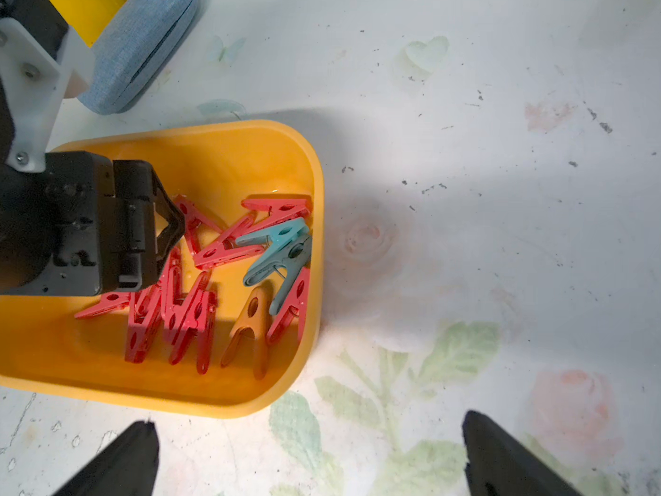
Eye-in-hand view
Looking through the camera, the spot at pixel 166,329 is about 235 millimeters away.
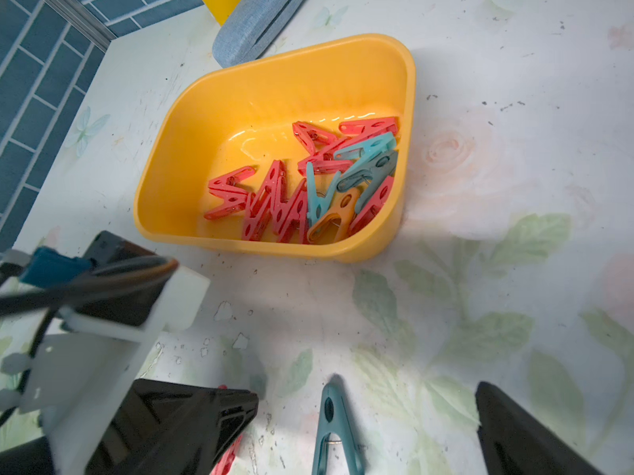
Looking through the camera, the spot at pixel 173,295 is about 126 millimeters away.
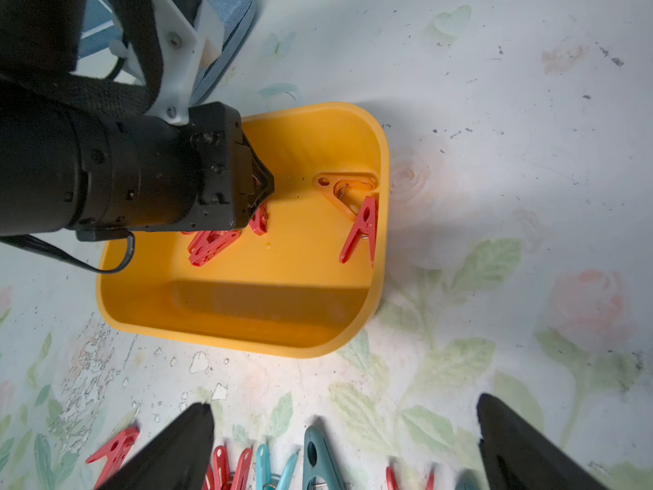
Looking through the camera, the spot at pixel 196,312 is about 275 millimeters away.
